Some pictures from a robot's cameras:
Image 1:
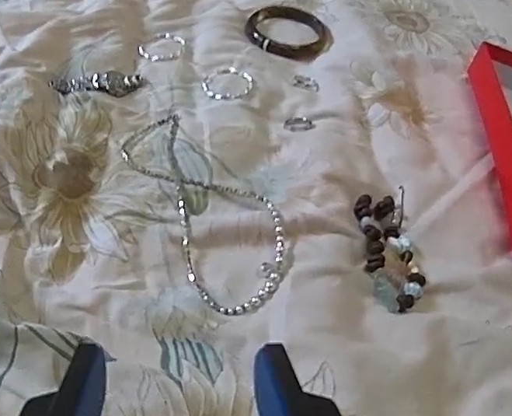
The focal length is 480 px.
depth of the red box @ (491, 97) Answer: 0.353 m
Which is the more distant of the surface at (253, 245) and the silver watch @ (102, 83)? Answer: The silver watch @ (102, 83)
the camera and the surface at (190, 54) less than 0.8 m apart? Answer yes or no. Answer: Yes
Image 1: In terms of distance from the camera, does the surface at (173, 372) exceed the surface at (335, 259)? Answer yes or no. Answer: No
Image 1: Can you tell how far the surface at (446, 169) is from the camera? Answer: 0.337 m
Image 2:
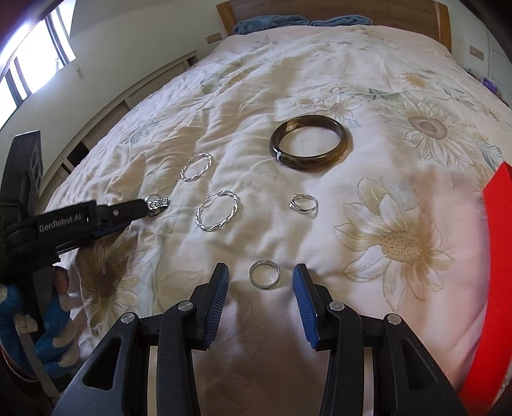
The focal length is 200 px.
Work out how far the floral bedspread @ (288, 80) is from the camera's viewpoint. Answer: 0.270 m
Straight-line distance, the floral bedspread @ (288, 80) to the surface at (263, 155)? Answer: 0.200 m
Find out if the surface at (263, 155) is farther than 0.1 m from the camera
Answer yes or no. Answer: Yes
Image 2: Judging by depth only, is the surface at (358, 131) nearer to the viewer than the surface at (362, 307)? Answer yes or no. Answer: No
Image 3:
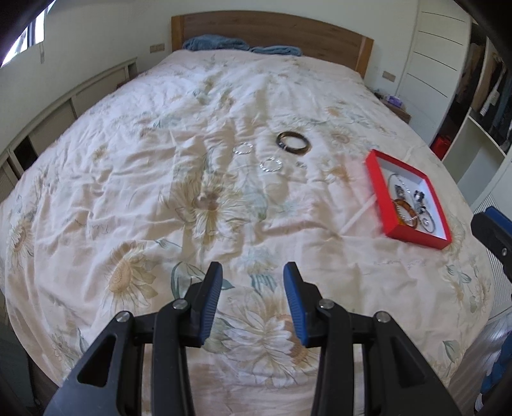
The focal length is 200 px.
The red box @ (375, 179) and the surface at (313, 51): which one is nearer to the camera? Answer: The red box @ (375, 179)
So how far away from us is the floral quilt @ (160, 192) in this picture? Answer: 0.268 m
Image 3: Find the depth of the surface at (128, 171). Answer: 0.303 m
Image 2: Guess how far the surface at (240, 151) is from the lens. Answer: 0.189 m
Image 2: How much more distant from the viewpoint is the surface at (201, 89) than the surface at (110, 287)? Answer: 0.216 m
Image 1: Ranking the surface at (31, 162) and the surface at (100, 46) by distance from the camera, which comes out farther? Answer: The surface at (100, 46)
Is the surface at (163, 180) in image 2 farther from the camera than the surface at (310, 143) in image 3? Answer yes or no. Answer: No
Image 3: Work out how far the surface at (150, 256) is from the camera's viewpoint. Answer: 0.196 m
